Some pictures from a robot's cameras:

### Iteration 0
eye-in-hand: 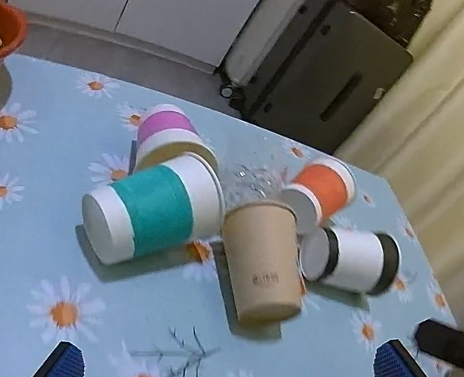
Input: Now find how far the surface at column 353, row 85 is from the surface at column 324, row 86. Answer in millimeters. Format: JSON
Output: {"estimate_mm": 109}
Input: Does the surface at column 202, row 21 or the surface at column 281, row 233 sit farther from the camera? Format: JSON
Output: {"estimate": "surface at column 202, row 21"}
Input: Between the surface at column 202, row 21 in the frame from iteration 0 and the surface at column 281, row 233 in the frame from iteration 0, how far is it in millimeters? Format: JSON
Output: {"estimate_mm": 1421}
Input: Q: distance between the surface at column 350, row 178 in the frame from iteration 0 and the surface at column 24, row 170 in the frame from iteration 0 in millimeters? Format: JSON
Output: {"estimate_mm": 353}

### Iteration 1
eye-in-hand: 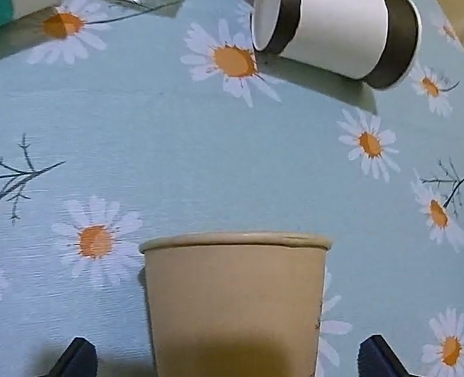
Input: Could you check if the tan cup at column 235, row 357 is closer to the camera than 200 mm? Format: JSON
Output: {"estimate": true}
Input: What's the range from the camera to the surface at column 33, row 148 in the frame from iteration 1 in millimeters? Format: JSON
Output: {"estimate_mm": 154}
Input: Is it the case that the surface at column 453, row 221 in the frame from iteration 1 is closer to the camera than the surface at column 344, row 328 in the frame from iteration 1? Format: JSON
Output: {"estimate": false}
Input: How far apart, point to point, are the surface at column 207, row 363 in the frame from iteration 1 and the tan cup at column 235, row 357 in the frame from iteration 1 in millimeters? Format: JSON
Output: {"estimate_mm": 9}
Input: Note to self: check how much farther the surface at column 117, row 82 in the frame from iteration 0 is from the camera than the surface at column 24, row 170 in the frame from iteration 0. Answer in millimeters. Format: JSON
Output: {"estimate_mm": 165}
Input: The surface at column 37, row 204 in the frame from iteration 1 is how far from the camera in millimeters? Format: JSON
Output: {"estimate_mm": 146}
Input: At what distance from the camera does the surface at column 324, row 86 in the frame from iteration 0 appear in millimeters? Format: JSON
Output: {"estimate_mm": 1215}
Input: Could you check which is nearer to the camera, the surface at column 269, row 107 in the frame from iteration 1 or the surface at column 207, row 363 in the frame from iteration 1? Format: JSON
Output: {"estimate": "surface at column 207, row 363 in the frame from iteration 1"}
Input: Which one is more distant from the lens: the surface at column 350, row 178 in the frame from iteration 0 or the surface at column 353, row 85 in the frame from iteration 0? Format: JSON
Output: {"estimate": "surface at column 353, row 85 in the frame from iteration 0"}
